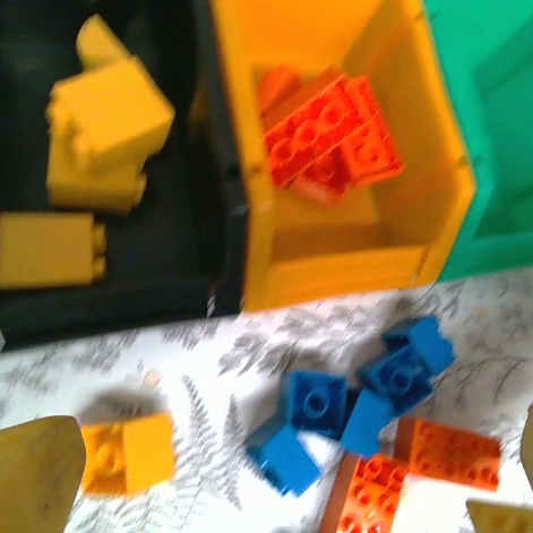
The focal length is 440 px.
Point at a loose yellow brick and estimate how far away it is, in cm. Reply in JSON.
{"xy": [129, 452], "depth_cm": 19.2}
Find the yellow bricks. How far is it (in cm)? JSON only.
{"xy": [110, 113], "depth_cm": 18.5}
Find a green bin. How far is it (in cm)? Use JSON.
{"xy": [516, 148], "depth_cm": 32.8}
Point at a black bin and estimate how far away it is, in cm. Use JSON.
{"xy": [99, 309], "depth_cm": 19.3}
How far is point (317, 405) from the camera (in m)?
0.236
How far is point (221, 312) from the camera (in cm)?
21.7
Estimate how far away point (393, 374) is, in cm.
25.3
